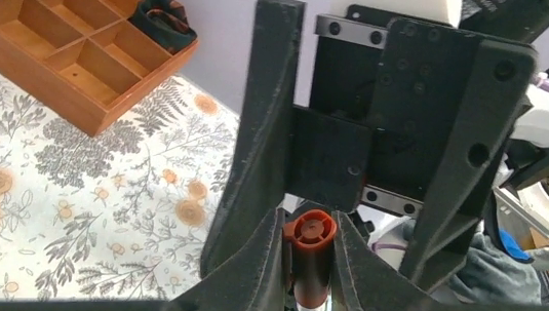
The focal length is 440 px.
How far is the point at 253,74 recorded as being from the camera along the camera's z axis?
0.644 feet

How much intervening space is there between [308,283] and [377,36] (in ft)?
0.374

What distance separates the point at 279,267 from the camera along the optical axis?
10.2 centimetres

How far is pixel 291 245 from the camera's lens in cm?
11.8

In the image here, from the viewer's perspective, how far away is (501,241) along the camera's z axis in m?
0.798

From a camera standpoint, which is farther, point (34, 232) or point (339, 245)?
point (34, 232)

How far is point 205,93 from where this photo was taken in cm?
73.3

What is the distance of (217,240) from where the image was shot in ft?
0.568

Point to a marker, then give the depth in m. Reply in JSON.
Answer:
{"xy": [309, 306], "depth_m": 0.143}

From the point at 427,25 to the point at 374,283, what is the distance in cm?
12.9

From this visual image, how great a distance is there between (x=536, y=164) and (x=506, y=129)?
39.1 centimetres

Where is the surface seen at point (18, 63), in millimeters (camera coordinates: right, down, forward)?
(-278, -101, 510)

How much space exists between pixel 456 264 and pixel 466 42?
0.316 ft

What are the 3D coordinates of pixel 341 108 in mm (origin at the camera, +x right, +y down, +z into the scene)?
(33, -23, 213)

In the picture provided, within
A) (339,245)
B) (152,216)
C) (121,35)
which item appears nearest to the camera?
(339,245)

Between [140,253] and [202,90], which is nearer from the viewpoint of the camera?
[140,253]

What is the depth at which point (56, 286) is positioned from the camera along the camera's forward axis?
0.414 m

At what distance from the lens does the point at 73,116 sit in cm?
53.1
